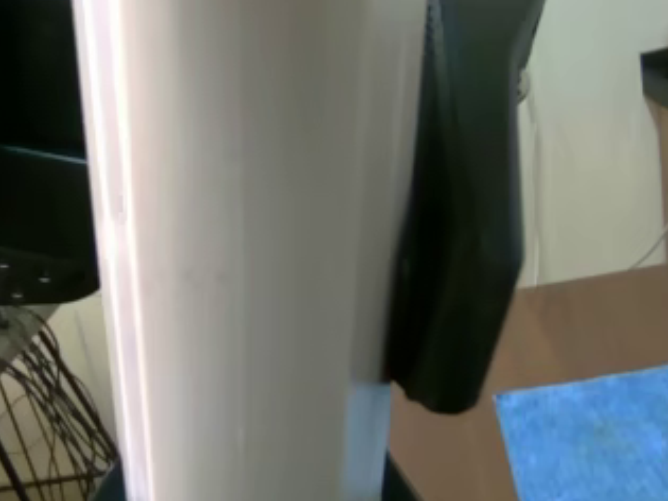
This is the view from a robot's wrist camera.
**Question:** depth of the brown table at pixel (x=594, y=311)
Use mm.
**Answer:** 777 millimeters.

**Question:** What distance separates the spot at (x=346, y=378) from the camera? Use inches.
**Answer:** 2.4 inches.

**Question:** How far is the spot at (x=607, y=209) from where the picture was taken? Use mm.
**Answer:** 1640 millimeters.

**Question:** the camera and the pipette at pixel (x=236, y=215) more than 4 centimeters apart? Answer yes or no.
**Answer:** Yes.

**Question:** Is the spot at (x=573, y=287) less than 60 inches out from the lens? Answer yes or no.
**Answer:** Yes.

